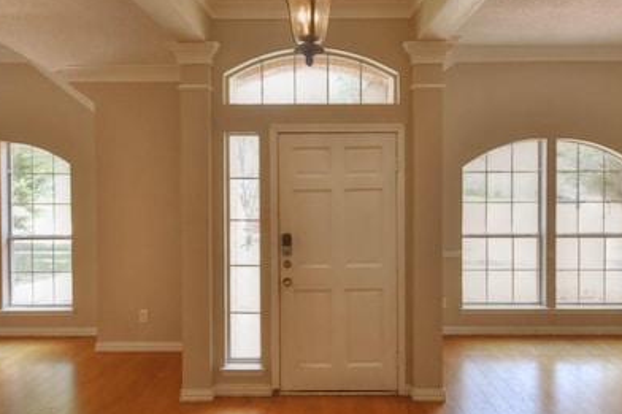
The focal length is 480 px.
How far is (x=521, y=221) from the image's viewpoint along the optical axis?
17.1 ft

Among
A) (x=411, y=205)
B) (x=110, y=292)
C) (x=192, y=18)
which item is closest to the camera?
(x=192, y=18)

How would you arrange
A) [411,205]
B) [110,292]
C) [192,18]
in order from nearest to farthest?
[192,18]
[411,205]
[110,292]

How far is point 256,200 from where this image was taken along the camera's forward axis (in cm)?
377

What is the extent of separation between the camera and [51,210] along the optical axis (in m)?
5.18

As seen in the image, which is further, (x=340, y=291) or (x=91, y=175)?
(x=91, y=175)

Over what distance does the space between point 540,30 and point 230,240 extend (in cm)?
333

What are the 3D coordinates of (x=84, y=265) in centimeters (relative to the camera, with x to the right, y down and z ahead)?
(-235, 60, 504)

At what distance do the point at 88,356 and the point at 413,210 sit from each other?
336 centimetres

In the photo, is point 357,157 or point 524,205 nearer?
point 357,157

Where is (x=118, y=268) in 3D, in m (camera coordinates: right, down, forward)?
(-1.91, 0.60, 4.79)

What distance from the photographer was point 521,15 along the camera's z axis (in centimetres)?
388

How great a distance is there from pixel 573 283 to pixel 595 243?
1.59 ft

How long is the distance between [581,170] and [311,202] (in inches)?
128

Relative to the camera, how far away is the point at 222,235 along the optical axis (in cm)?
371

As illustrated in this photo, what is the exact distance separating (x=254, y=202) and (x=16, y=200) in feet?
10.1

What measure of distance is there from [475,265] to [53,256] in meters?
4.54

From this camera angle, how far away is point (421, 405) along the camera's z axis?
365 cm

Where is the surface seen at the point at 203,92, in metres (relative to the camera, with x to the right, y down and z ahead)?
(-0.80, -0.86, 3.55)

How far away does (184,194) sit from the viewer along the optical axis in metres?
3.60

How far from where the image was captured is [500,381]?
4.04 m

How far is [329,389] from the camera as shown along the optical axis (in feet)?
12.5

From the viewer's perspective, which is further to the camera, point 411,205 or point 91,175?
point 91,175
